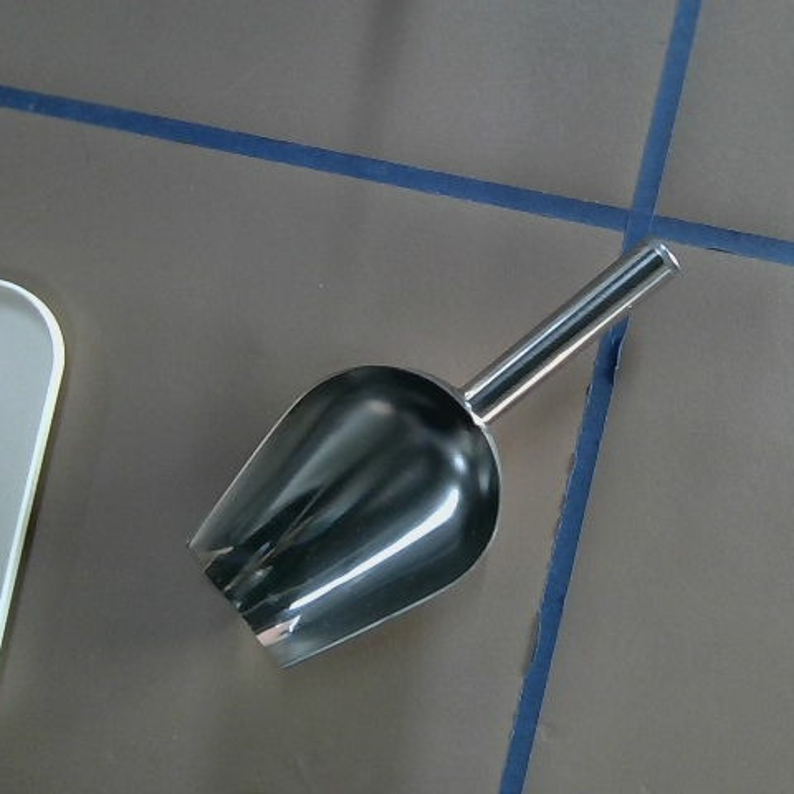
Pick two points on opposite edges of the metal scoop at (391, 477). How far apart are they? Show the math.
Physical size ≈ 23.7 cm
Edges: (233, 605), (670, 253)
Size in the image = √((670 − 233)² + (605 − 253)²) = 561 px
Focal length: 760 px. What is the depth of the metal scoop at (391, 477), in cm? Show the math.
Depth = focal length × physical size / size in the image = 760 × 23.7 / 561 = 32.1 cm
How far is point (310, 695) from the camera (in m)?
0.350
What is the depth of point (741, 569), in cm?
33.5
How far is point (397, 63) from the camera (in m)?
0.349
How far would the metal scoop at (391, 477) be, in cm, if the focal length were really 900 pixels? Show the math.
Depth = focal length × physical size / size in the image = 900 × 23.7 / 561 = 38.0 cm
